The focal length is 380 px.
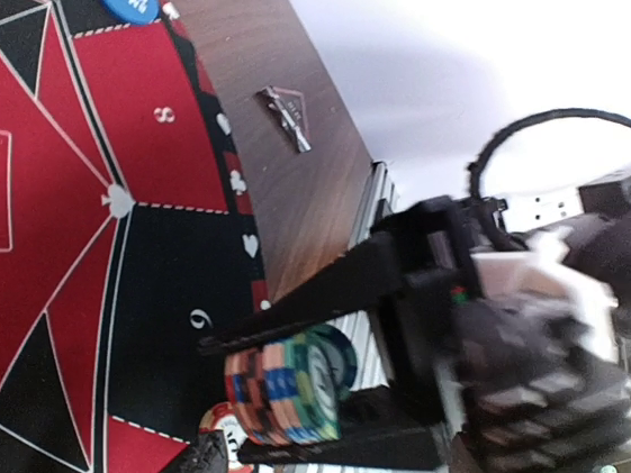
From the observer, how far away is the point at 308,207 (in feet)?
1.046

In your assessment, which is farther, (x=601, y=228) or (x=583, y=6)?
(x=583, y=6)

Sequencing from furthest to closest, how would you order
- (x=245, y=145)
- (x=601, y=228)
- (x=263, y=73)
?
1. (x=263, y=73)
2. (x=245, y=145)
3. (x=601, y=228)

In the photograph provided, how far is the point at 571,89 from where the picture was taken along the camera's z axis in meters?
0.469

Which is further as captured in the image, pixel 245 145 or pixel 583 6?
pixel 583 6

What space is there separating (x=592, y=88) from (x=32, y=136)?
67.1 cm

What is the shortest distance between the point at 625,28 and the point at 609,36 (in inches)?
1.28

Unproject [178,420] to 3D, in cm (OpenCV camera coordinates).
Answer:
(-5.9, 7.7, 14.0)

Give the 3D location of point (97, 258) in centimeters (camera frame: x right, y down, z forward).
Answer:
(-8.6, 0.8, 13.3)

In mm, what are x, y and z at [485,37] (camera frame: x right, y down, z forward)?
(241, -293, 461)

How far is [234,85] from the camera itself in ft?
0.882

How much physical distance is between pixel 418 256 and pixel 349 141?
37.7 cm

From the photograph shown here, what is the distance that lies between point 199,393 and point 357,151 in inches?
16.10

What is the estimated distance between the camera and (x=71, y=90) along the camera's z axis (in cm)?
13.7

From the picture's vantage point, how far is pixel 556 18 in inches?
16.30

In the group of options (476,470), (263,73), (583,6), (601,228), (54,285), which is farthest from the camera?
(583,6)

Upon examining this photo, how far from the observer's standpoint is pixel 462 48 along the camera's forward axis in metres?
0.477

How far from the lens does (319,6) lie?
0.470 meters

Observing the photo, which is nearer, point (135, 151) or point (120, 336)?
point (120, 336)

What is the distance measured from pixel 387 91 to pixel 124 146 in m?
0.452

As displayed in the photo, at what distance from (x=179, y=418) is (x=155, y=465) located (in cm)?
2.4

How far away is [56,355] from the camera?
105 mm

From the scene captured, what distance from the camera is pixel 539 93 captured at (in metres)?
0.489
